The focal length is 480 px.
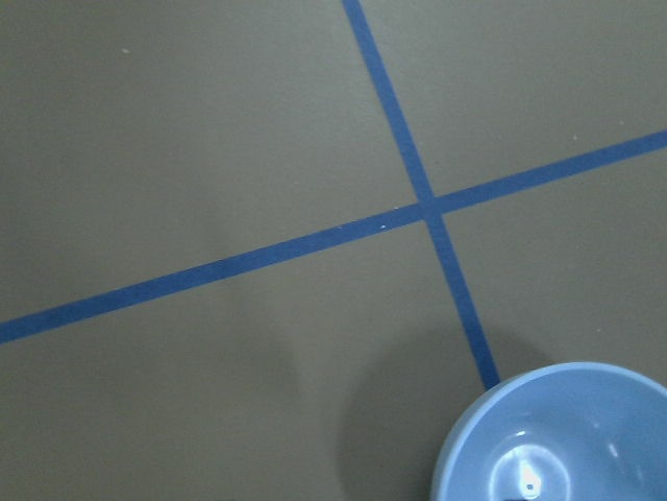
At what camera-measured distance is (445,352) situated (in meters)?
0.281

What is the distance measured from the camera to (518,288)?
11.39 inches

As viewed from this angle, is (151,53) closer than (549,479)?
No

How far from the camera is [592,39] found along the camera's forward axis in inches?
12.56

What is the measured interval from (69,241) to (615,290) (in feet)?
1.058

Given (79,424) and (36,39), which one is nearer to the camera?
(79,424)

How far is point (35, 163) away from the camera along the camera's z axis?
0.276m

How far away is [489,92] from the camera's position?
12.05 inches

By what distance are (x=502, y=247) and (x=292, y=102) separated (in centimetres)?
15.5

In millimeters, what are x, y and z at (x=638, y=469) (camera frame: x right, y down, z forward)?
(164, 116, 258)

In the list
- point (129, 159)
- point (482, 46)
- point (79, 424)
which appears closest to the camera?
point (79, 424)

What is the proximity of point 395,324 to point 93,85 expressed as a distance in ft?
0.750

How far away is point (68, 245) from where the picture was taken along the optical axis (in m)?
0.272

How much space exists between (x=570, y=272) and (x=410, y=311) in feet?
0.335

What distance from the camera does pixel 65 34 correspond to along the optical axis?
288 mm

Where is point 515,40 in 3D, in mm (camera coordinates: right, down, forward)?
(118, -138, 314)

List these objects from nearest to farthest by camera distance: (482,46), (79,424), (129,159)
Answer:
(79,424)
(129,159)
(482,46)

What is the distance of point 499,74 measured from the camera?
12.14 inches

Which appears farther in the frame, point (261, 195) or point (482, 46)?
point (482, 46)

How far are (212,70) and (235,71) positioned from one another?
1.4 centimetres

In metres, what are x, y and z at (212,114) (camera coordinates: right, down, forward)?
(-0.073, -0.083, 0.290)

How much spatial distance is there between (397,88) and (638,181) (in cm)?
16.3

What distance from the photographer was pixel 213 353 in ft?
0.885
